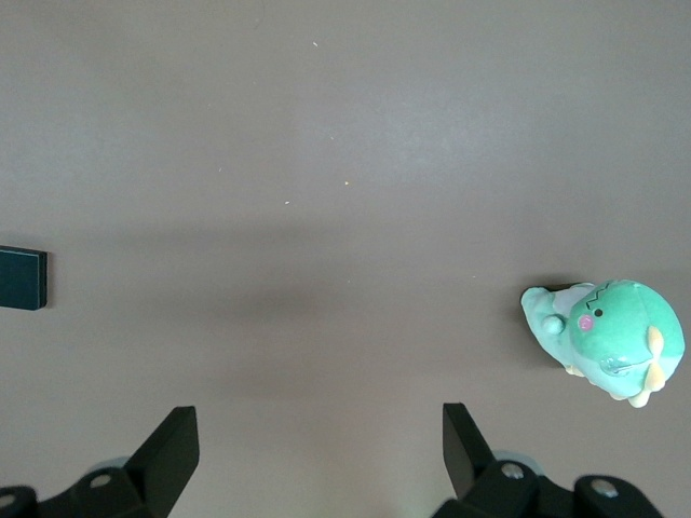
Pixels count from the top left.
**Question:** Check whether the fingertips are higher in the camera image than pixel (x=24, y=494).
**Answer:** yes

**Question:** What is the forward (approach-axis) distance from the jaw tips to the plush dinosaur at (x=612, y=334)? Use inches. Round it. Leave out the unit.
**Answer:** 10

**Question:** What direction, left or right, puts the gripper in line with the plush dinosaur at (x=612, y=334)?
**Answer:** right

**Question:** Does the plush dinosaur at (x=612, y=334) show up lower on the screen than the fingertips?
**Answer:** no

